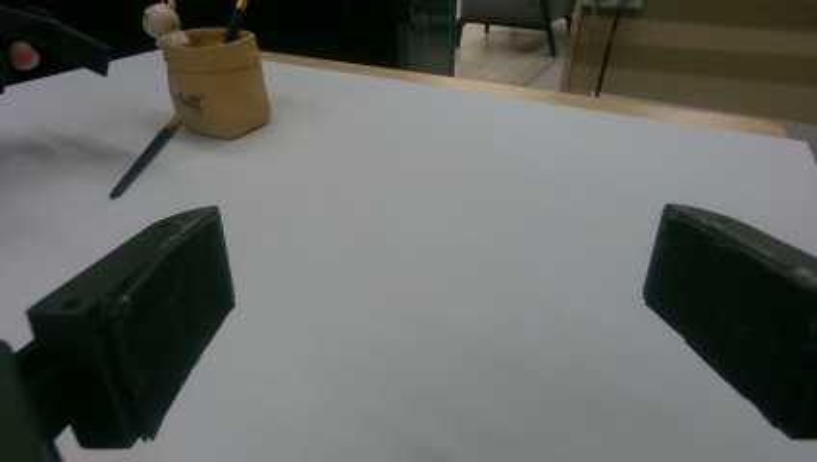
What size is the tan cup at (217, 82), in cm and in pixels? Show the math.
Actual size ≈ 7.8 cm
Edge pixels: (170, 93), (260, 73)
Size in the image = √((260 - 170)² + (93 - 73)²) = 92 px
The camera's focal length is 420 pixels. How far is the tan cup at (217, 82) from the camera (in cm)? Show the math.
Depth = focal length · actual size / size in the image = 420 · 7.8 / 92 = 35.6 cm
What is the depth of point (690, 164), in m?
0.304
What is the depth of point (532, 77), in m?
2.699
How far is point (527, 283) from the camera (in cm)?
21.2
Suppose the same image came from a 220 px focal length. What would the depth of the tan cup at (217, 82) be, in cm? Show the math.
Depth = focal length · actual size / size in the image = 220 · 7.8 / 92 = 18.7 cm
